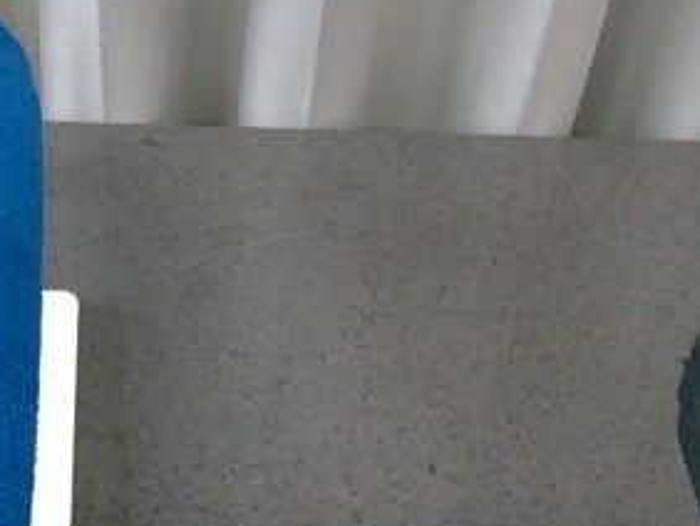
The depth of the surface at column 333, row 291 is 22 inches.
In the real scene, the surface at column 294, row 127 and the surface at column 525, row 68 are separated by 6 inches, point to point.
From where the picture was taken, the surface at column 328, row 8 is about 25 inches away.
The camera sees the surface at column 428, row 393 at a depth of 20 inches.
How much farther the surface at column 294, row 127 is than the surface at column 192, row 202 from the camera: 4 inches.
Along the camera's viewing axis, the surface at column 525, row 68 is 27 inches out.
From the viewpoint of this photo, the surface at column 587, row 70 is 28 inches away.
